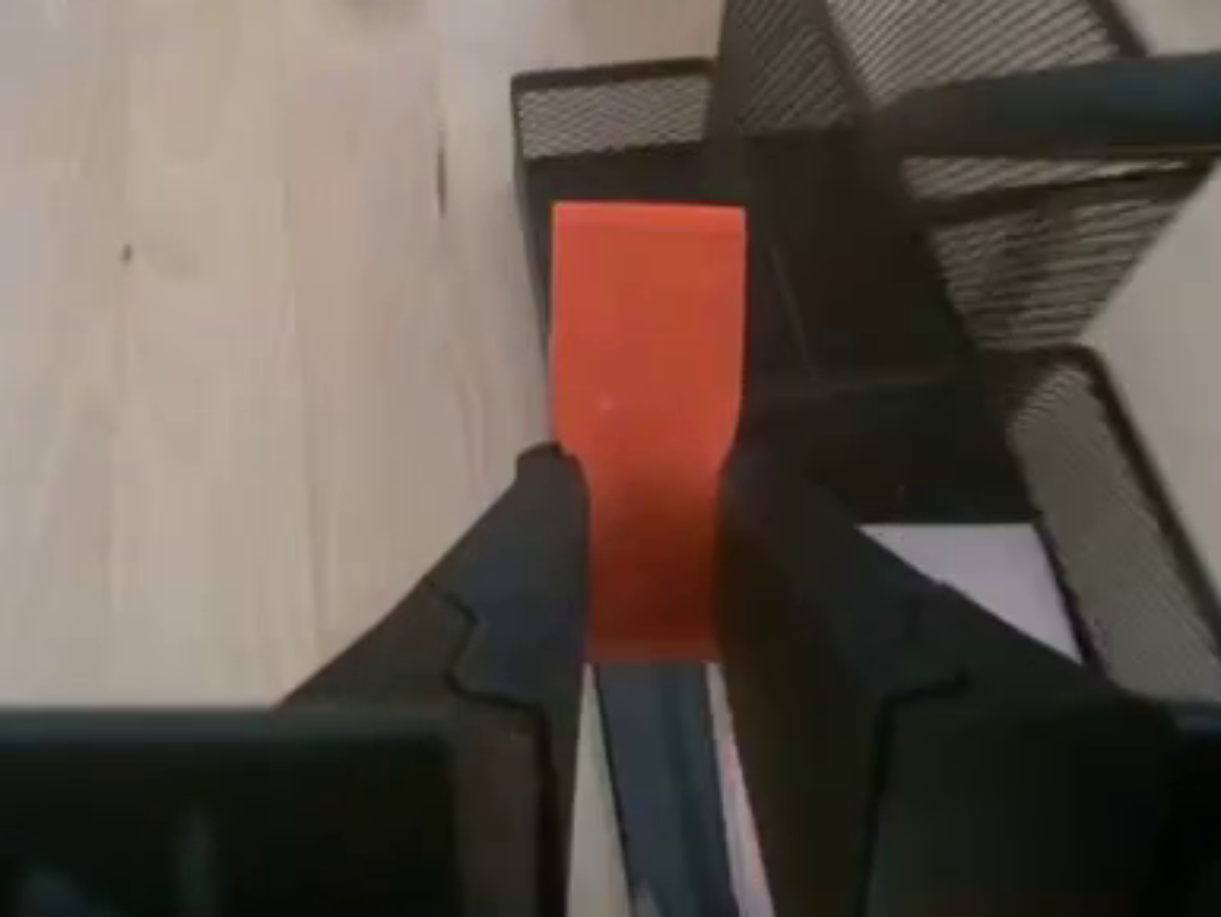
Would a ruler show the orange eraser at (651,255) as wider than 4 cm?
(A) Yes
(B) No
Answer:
(B) No
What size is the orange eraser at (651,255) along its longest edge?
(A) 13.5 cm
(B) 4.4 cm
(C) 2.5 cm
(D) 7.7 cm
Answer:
(B) 4.4 cm
